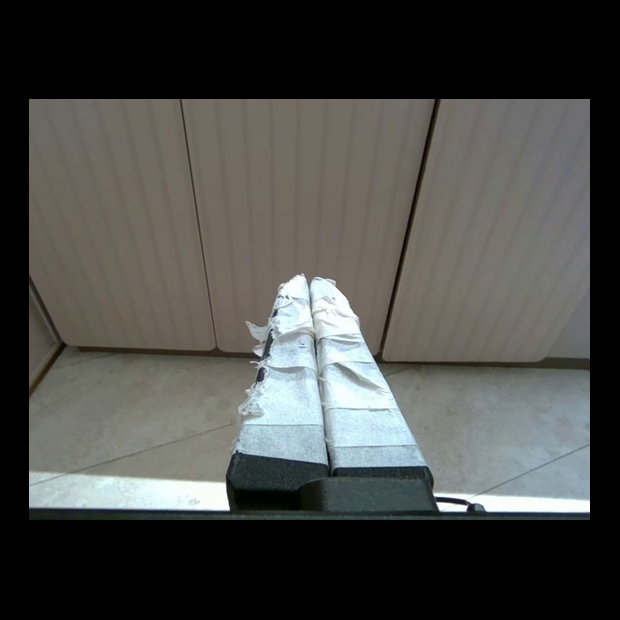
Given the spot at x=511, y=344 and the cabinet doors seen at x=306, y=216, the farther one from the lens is the spot at x=511, y=344.
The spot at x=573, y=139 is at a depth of 69.1 centimeters.
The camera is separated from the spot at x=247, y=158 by 68.8 centimeters.
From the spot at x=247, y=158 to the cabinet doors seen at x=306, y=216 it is 15.7 centimeters.
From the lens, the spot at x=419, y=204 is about 75.7 centimeters away.
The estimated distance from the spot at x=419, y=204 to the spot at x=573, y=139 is 26.3 centimeters.
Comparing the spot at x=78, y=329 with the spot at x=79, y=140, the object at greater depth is the spot at x=78, y=329.
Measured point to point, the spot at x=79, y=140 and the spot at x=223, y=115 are 26.9 centimeters apart.
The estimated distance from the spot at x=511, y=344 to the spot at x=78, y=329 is 112.5 centimeters.
